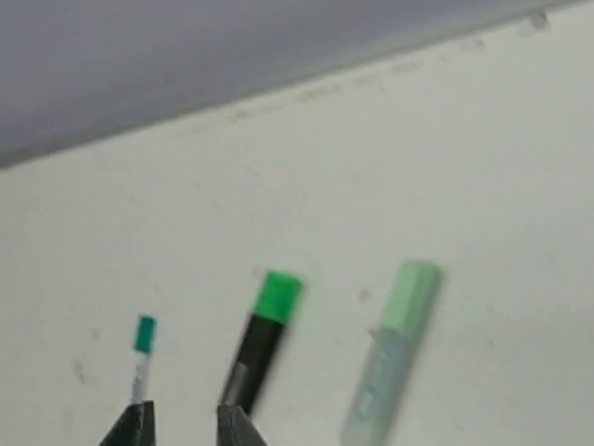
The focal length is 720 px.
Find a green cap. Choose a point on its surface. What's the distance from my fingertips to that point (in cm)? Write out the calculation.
Where the fingertips would meet: pixel (187, 386), depth ≈ 14.9 cm
Green cap: pixel (275, 306), depth ≈ 47.7 cm
Forward = object depth - fingertip depth = 47.7 - 14.9 = 32.8 cm
Right of the fingertips ≈ 5.5 cm
Down from the fingertips ≈ -1.4 cm
Straight-line distance = √(forward² + right² + down²) = √(32.8² + 5.5² + (-1.4)²) = 33.3 cm
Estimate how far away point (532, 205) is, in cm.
40.3
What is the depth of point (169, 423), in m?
0.520
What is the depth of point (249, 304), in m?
0.512
